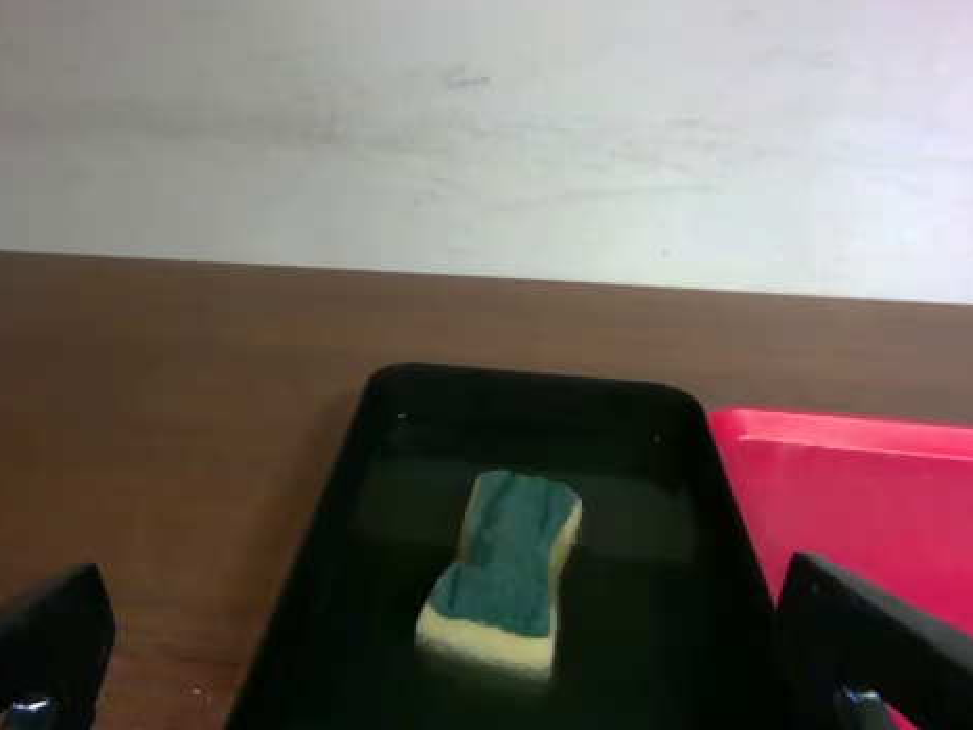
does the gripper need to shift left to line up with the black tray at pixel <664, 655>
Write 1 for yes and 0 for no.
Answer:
0
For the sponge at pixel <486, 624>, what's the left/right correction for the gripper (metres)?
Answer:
0.015 m to the right
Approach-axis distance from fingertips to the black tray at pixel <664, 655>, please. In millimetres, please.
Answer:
125 mm
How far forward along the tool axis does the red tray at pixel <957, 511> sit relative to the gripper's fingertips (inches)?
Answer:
8.6 in
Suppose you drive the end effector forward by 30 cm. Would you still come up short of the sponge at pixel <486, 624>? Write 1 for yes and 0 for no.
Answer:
0
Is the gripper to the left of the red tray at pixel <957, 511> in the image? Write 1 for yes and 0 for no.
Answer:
1
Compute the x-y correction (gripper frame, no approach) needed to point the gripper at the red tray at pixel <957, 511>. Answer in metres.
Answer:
0.274 m to the right, 0.164 m down
